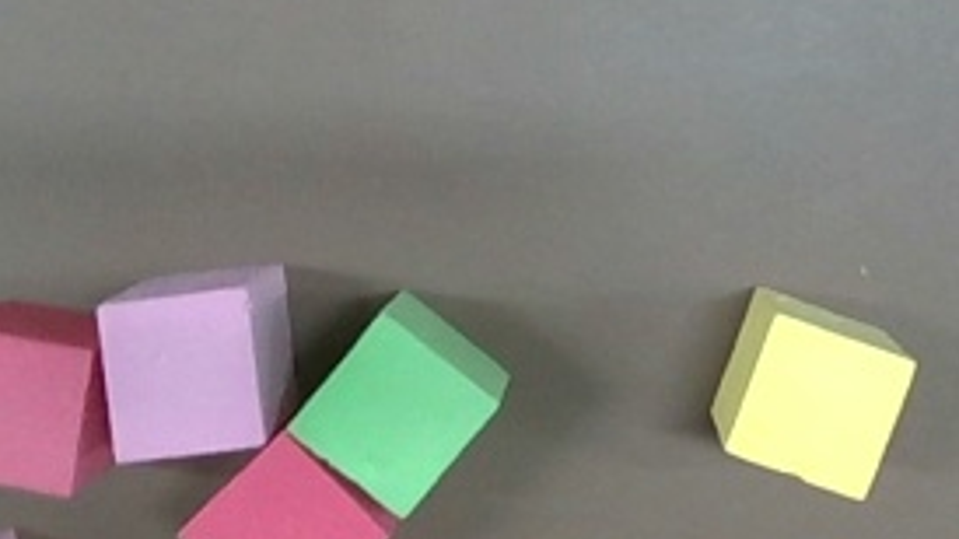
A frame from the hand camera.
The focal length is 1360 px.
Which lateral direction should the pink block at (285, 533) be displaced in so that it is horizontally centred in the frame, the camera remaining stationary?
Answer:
Right.
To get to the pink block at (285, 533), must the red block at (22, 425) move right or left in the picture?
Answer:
Right.
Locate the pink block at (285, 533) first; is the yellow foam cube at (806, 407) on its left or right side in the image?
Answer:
Right.
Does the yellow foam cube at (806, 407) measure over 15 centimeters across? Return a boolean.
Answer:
False
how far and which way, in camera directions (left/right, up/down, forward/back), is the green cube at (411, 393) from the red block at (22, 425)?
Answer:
15.2 centimeters right / 1.3 centimeters up / 0.2 centimeters back.
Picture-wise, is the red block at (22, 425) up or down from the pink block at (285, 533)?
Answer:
Up.
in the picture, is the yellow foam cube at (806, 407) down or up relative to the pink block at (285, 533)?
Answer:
Up.
